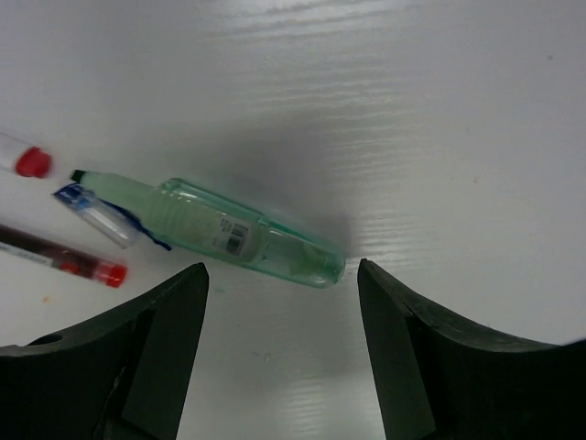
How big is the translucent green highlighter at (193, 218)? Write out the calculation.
Physical size ~ 12.1 cm
Edge pixels: (75, 170), (339, 278)
Size in pixels = sqrt((339 - 75)**2 + (278 - 170)**2) = 285 px
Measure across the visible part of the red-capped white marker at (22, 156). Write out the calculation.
Physical size ~ 1.2 cm
Edge pixels: (17, 173), (27, 144)
Size in pixels = sqrt((27 - 17)**2 + (173 - 144)**2) = 31 px
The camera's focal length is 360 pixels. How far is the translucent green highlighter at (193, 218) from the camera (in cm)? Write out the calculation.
Depth = focal length * physical size / size in pixels = 360 * 12.1 / 285 = 15.3 cm
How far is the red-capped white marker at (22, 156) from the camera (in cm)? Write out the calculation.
Depth = focal length * physical size / size in pixels = 360 * 1.2 / 31 = 13.9 cm
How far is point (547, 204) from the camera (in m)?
0.17
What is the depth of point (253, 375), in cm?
19.2
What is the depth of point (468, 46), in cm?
14.0
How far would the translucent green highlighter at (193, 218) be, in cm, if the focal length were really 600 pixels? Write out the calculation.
Depth = focal length * physical size / size in pixels = 600 * 12.1 / 285 = 25.5 cm
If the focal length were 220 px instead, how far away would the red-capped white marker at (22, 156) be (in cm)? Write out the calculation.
Depth = focal length * physical size / size in pixels = 220 * 1.2 / 31 = 8.5 cm
